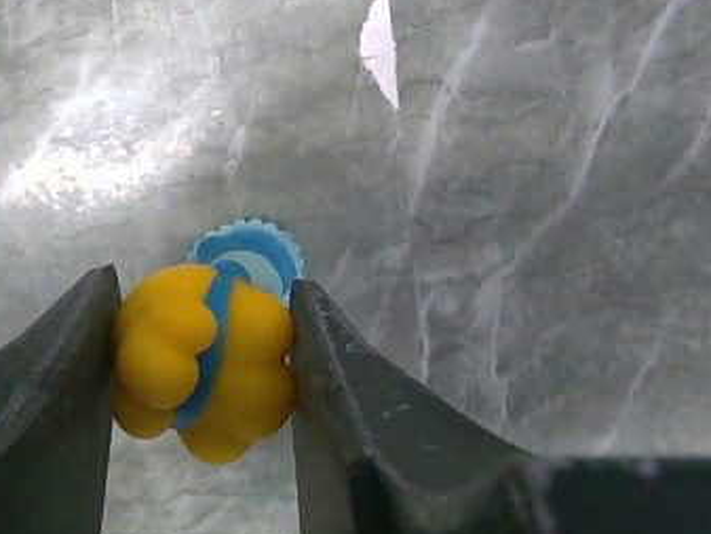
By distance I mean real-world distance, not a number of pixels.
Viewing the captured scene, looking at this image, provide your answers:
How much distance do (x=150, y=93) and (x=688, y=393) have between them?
0.407ft

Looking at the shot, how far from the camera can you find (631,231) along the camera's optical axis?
6.53 inches

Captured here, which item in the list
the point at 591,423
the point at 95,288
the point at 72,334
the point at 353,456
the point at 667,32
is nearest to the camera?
the point at 353,456

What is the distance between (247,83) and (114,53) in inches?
1.08

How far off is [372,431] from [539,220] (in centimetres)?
9.3

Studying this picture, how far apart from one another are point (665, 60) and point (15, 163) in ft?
0.424

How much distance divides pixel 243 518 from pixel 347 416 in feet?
0.405

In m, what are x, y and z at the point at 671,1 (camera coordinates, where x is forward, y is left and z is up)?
(0.149, -0.055, 0.047)

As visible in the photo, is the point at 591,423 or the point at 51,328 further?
the point at 591,423

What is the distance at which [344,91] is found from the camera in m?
0.158

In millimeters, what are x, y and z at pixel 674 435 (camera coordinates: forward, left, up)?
(183, -64, -34)

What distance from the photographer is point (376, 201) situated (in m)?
0.167

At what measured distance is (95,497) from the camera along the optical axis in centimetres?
12.0

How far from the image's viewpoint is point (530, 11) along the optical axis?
0.151 metres

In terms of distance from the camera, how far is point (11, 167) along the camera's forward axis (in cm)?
16.8

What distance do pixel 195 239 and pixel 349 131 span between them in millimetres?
40

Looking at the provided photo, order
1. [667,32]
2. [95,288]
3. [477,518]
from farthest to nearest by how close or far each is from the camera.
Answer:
[667,32]
[95,288]
[477,518]

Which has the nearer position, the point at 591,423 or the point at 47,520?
the point at 47,520

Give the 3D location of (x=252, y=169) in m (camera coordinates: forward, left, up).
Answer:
(0.165, 0.021, 0.020)

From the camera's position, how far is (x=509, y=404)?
182mm

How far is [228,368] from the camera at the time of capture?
124 mm

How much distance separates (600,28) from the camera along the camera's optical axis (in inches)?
5.96

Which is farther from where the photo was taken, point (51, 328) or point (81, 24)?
point (81, 24)
